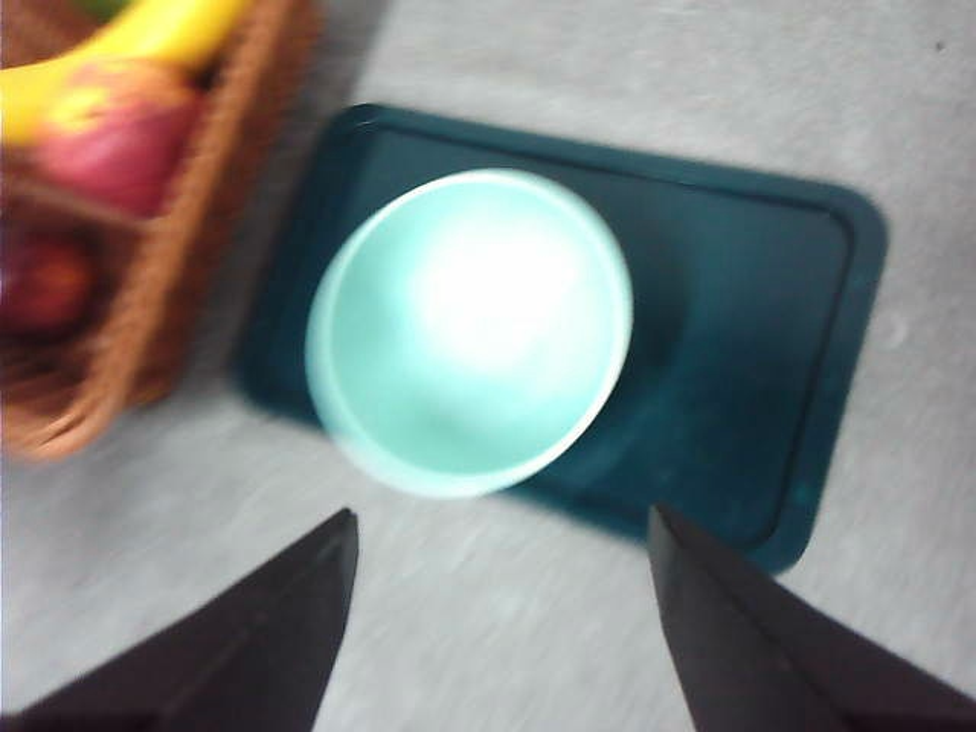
**Quick check: fingertips to the bowl @ (468, 327), along the approach axis, how far?**
About 19.6 cm.

**Whether the bowl @ (468, 327) is to the gripper's right. (Y/N)**
N

